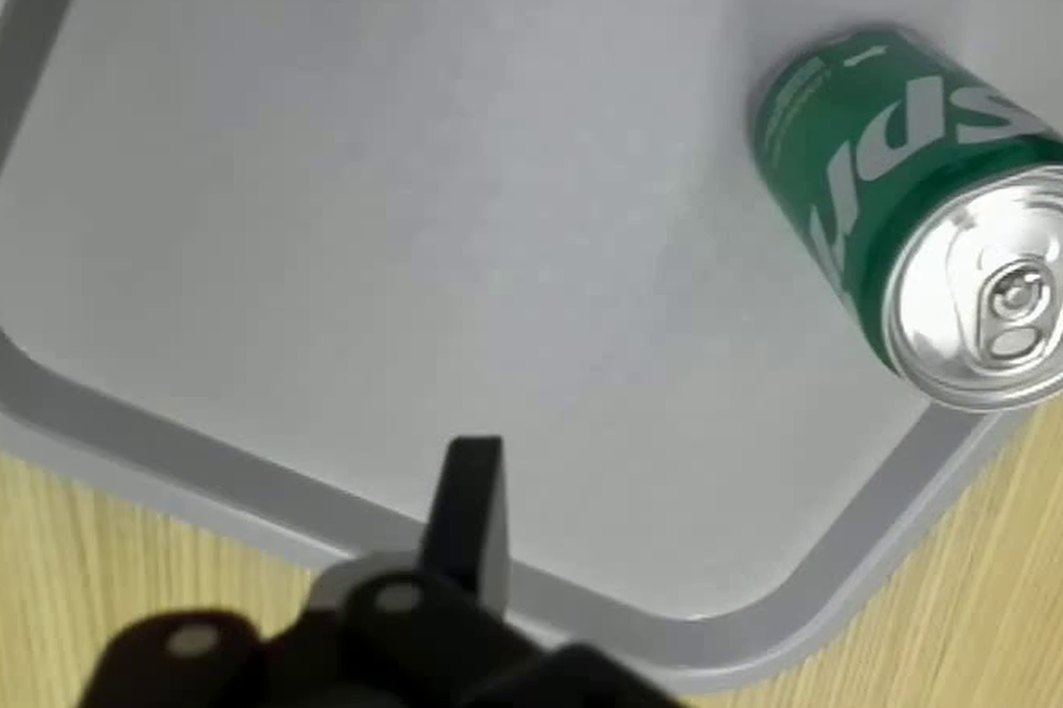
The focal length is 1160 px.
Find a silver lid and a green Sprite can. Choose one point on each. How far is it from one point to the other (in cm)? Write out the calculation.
Silver lid: pixel (1016, 289), depth: about 22.5 cm
Green Sprite can: pixel (966, 221), depth: about 21.9 cm
Offset across the image: about 1.7 cm
Depth offset = 22.5 - 21.9 = 0.6 cm
Straight-line distance = sqrt(offset across the image^2 + depth offset^2) = sqrt(1.7^2 + 0.6^2) = 1.8 cm
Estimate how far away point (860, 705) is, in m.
0.42
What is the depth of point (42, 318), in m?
0.32
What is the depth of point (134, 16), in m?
0.28
